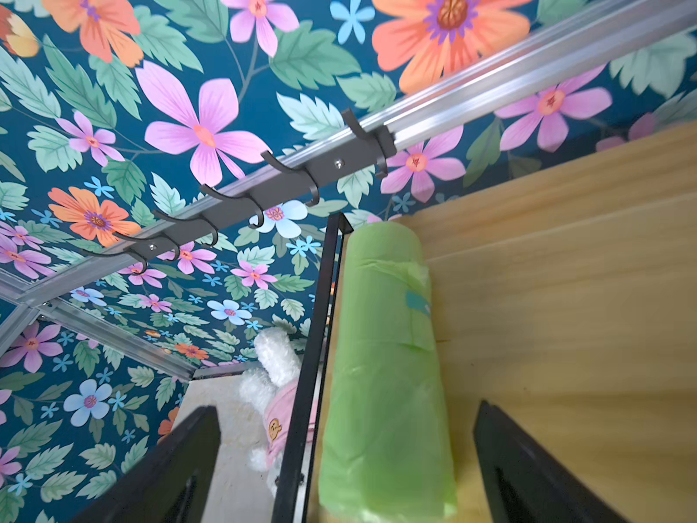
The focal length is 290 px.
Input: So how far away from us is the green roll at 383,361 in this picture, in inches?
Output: 5.3 in
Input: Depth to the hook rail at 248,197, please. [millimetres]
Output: 308 mm
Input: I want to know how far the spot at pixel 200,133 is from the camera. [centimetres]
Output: 29.8 cm
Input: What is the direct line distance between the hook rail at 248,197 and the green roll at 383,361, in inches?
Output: 9.4 in
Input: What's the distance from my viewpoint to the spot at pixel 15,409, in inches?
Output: 21.5 in
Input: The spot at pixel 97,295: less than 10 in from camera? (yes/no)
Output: no
